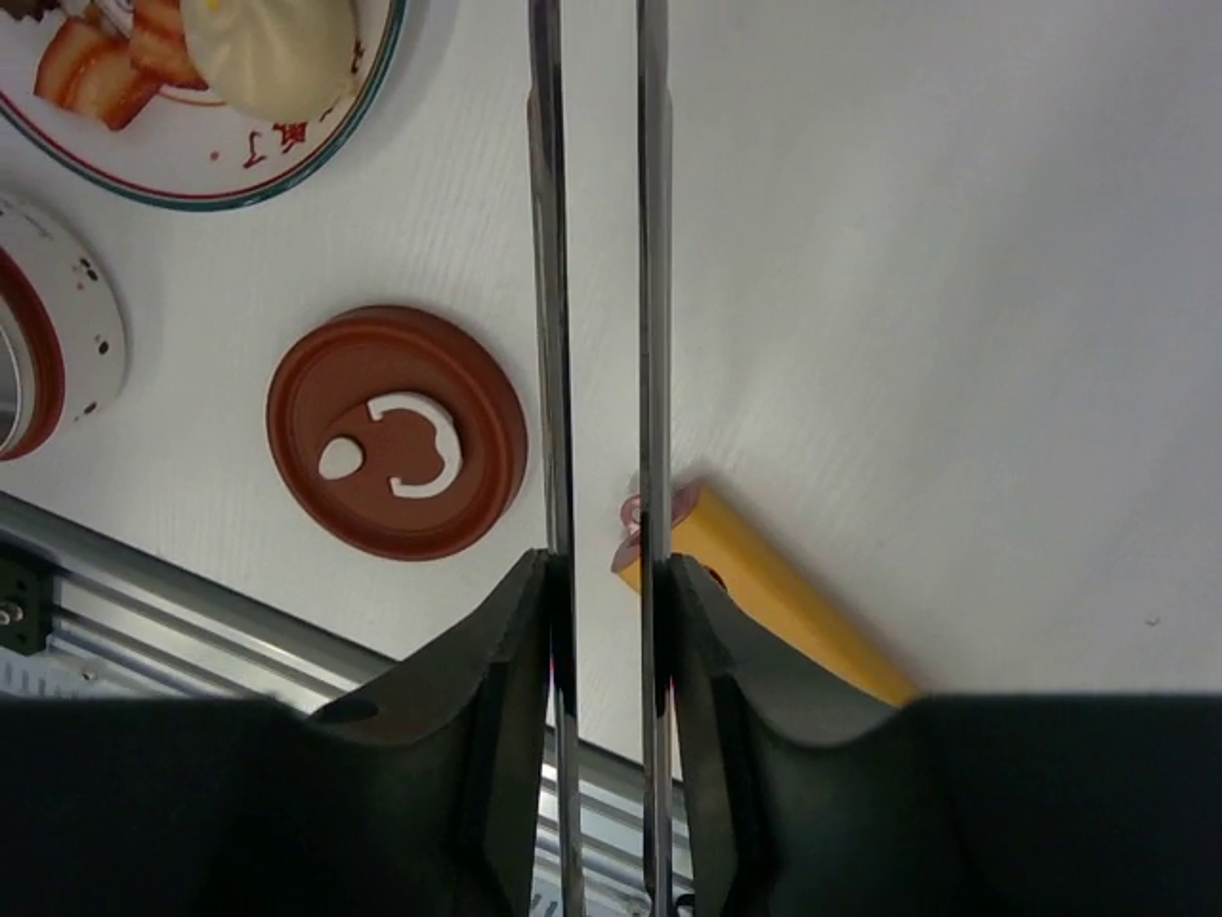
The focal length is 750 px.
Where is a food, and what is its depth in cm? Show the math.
Pixel: (273, 58)
Endpoints: (195, 62), (350, 62)
Apparent size = 350 - 195 = 155 px
Physical size ≈ 5.0 cm
Depth = focal length * physical size / apparent size = 750 * 5.0 / 155 = 24.2 cm
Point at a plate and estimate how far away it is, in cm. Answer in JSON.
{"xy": [193, 153], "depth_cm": 28.9}
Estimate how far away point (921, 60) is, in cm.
24.5
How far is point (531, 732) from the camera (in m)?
0.10
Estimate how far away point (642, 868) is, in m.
0.42
